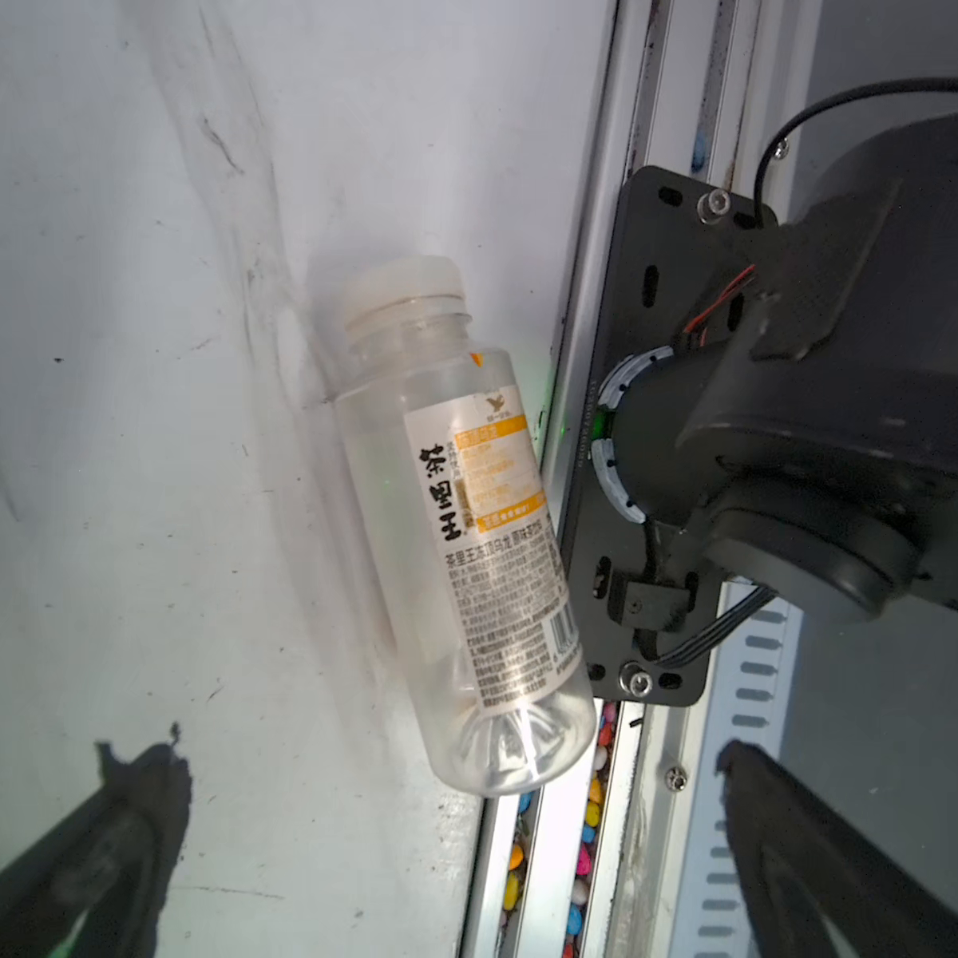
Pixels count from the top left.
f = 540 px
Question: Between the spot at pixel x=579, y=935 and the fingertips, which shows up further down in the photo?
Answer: the spot at pixel x=579, y=935

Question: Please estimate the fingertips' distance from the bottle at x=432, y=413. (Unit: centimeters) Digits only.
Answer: 8.4

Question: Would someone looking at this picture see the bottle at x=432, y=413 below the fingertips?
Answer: no

